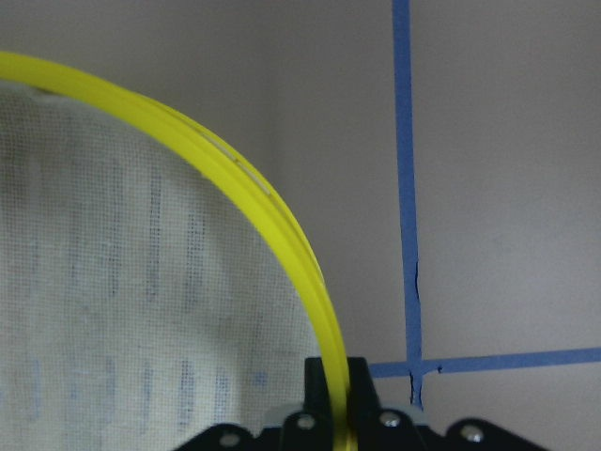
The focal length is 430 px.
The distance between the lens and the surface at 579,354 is 28.2 centimeters.
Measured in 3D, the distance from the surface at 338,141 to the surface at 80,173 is 14.7 centimeters.
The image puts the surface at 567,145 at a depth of 26.6 centimeters.
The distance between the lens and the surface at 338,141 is 25.9 centimeters.
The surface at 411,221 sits 26.6 centimeters from the camera.
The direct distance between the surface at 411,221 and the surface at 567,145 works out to 10.7 centimeters.
